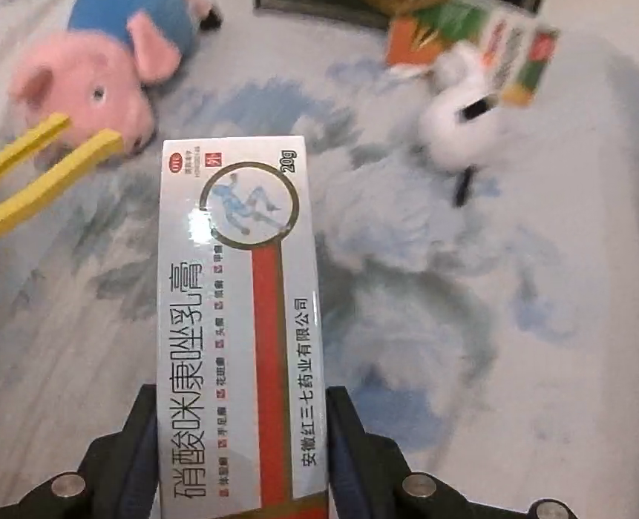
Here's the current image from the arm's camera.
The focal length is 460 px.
Could you check which is nearer to the camera, the long white-and-red cardboard ointment box near column 243, row 365 or the pale blue-and-white patterned cloth near column 30, row 365? Reply in plain English.
Of the long white-and-red cardboard ointment box near column 243, row 365 and the pale blue-and-white patterned cloth near column 30, row 365, the shallower in depth is the long white-and-red cardboard ointment box.
farther from camera: pixel column 202, row 492 or pixel column 613, row 142? Reply in plain English.
Of the two, pixel column 202, row 492 and pixel column 613, row 142, the farther is pixel column 613, row 142.
nearer the camera? pixel column 195, row 328 or pixel column 42, row 250
Reply in plain English.
Looking at pixel column 195, row 328 and pixel column 42, row 250, the camera sits closer to pixel column 195, row 328.
How far does the camera sit from pixel column 70, row 205? Report lengths in millimeters. Reply in plain English.
The distance from the camera to pixel column 70, row 205 is 265 millimetres.
